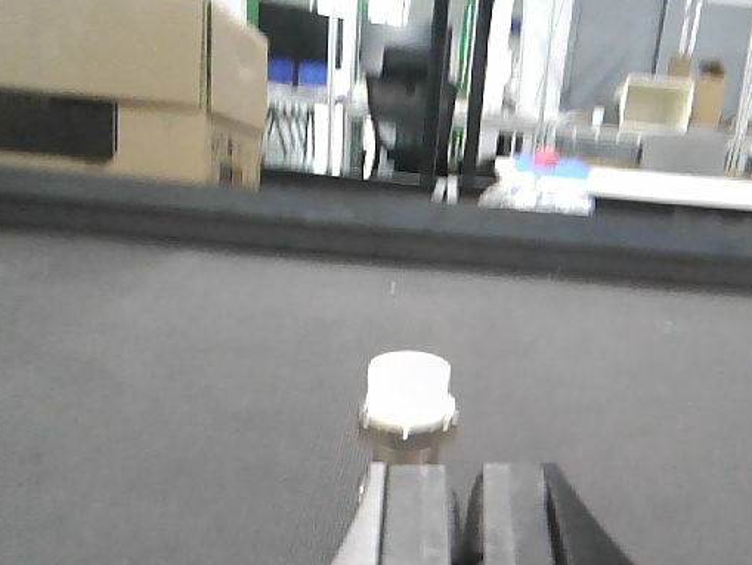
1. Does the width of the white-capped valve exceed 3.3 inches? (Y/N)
N
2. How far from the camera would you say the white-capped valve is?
Around 13.6 inches.
